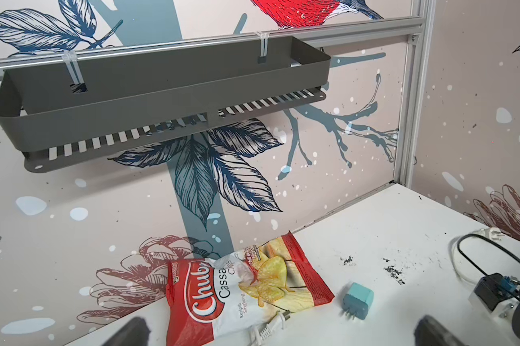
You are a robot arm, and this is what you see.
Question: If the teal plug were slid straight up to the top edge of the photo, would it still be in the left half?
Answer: no

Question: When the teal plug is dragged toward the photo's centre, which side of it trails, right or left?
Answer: right

